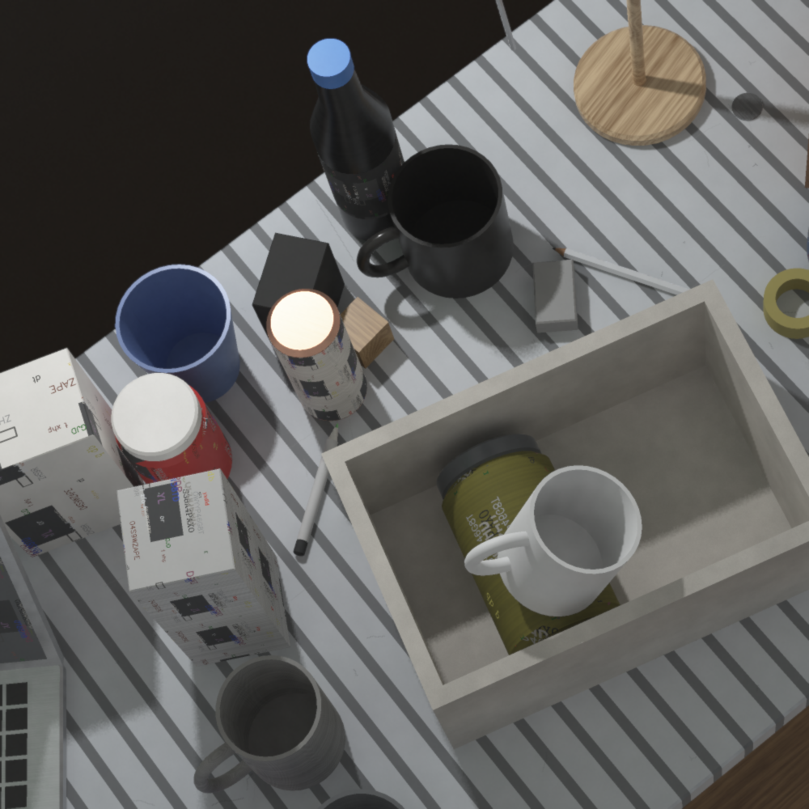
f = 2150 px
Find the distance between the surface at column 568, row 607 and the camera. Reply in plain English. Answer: Roughly 1.44 m.
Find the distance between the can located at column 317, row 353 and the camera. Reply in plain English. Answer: Roughly 1.51 m.
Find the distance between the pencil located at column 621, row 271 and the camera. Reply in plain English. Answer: Roughly 1.64 m.
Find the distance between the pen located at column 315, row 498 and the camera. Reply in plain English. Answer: Roughly 1.60 m.
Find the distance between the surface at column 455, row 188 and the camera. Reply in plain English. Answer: Roughly 1.67 m.
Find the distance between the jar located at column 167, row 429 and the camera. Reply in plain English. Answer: Roughly 1.53 m.
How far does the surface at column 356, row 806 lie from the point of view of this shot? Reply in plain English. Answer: Roughly 1.46 m.
